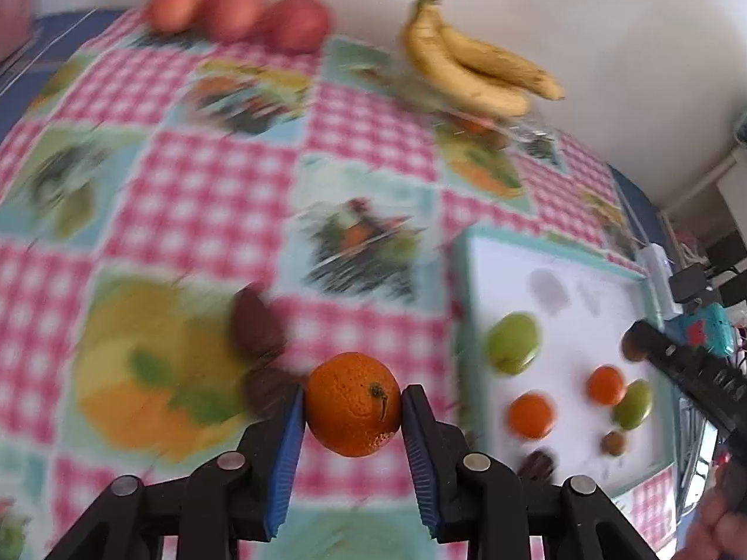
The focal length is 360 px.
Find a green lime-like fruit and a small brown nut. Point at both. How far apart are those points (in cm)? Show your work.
Green lime-like fruit: at (513, 341), depth ~ 22.6 cm
Small brown nut: at (255, 328), depth ~ 18.7 cm
Gap in the image plane ~ 16.2 cm
Depth gap = 22.6 - 18.7 = 3.9 cm
Distance = sqrt(gap in the image plane**2 + depth gap**2) = sqrt(16.2**2 + 3.9**2) = 16.7 cm
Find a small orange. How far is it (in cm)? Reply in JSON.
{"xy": [354, 397], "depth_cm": 10.7}
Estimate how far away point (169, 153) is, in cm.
24.0
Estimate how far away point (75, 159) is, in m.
0.213
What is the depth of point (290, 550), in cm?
16.6
